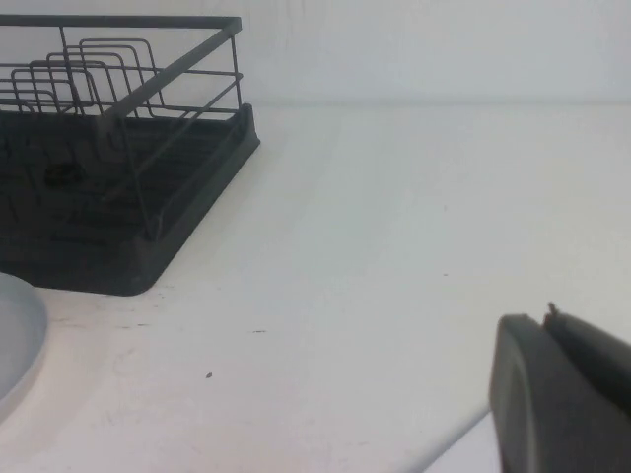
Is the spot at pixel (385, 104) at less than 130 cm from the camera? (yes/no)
Yes
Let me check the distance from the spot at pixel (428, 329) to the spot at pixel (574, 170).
292 mm
